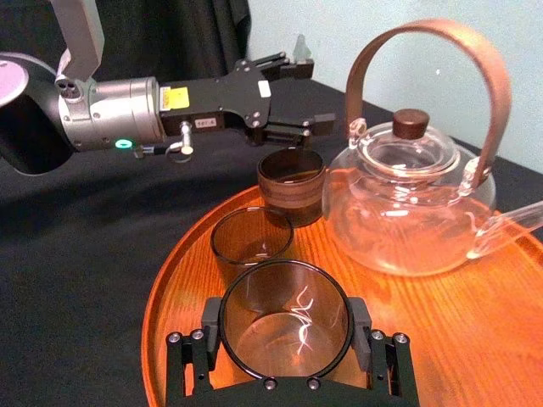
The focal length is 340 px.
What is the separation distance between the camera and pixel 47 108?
0.264 m

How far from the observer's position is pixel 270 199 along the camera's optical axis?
1.110 ft

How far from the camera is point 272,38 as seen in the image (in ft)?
2.696

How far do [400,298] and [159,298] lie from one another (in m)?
0.205

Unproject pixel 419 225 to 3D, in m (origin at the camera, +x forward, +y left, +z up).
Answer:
(0.256, -0.112, -0.013)

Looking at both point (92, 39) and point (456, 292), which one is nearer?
point (92, 39)

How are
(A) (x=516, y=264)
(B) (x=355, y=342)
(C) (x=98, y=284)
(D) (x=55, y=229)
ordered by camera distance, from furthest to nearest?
1. (D) (x=55, y=229)
2. (C) (x=98, y=284)
3. (A) (x=516, y=264)
4. (B) (x=355, y=342)

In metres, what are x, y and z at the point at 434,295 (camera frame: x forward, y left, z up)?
(0.271, -0.132, -0.071)

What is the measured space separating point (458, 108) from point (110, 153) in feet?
1.745

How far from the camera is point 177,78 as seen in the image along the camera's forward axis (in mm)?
929

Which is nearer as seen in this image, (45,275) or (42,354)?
(42,354)

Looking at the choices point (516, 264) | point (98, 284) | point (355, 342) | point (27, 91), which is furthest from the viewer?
point (98, 284)

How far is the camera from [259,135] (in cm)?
28.8

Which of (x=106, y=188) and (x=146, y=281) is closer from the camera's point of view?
(x=146, y=281)

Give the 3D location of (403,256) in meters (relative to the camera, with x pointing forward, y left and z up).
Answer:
(0.269, -0.105, -0.039)

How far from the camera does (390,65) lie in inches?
21.03

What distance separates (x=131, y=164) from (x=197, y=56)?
53.6 centimetres

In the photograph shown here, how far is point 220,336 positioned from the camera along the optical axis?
0.163 m

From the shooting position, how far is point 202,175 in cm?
45.7

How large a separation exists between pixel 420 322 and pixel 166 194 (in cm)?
32.4

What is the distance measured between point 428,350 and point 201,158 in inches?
14.93

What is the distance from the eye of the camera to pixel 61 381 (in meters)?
0.251

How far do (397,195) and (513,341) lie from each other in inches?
5.15
